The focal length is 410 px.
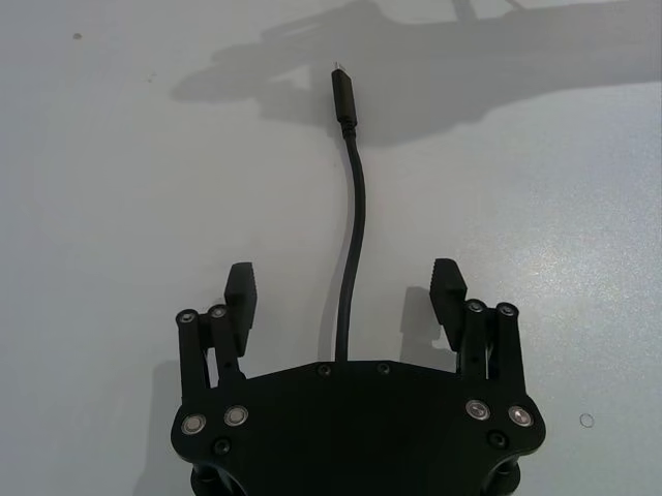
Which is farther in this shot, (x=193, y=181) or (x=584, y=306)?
(x=193, y=181)

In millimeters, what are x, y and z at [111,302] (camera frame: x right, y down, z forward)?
(-109, 26, 202)

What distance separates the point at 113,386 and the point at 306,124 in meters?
0.163

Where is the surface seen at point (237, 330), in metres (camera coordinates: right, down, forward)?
(-0.034, 0.029, 0.148)

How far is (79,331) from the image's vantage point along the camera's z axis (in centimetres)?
19.9

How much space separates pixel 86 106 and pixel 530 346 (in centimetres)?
27.7

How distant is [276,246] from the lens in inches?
7.79

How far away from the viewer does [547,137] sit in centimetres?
20.2

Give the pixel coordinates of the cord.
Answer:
(359,207)

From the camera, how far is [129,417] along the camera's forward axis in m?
0.180

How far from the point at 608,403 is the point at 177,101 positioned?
0.260 meters

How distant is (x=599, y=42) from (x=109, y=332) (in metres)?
0.299

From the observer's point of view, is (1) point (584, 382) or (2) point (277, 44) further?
(2) point (277, 44)

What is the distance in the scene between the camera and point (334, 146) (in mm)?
216

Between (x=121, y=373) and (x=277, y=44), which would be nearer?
(x=121, y=373)

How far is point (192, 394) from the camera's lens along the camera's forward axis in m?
0.124

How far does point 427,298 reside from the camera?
17.8 cm

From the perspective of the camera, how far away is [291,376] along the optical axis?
113 mm
